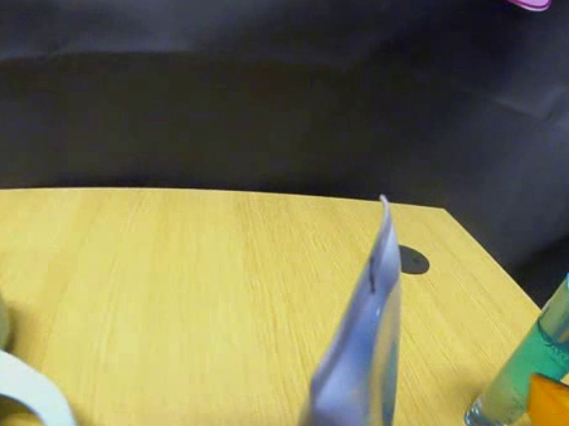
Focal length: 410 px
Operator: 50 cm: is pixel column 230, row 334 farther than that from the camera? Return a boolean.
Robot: false
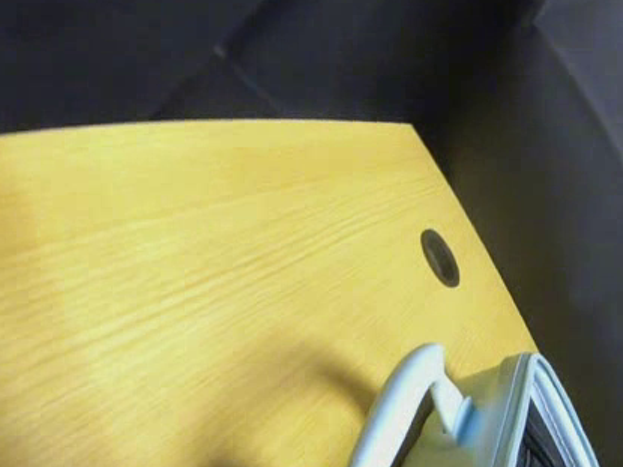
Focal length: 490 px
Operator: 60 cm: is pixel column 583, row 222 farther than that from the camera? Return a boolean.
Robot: false
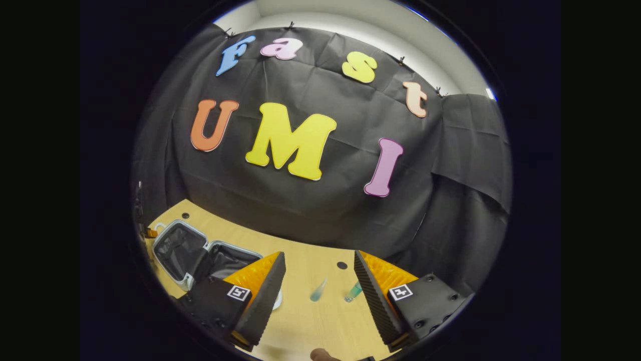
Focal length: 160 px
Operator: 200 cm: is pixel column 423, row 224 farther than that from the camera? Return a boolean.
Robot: false
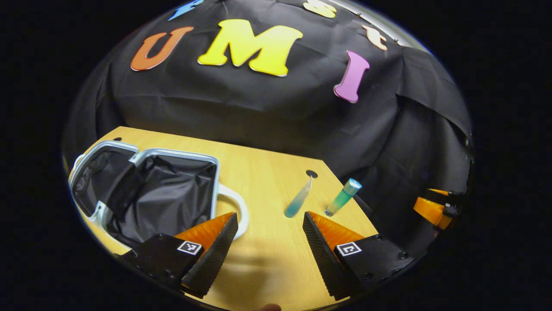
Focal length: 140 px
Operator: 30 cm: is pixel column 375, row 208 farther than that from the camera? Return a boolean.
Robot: true
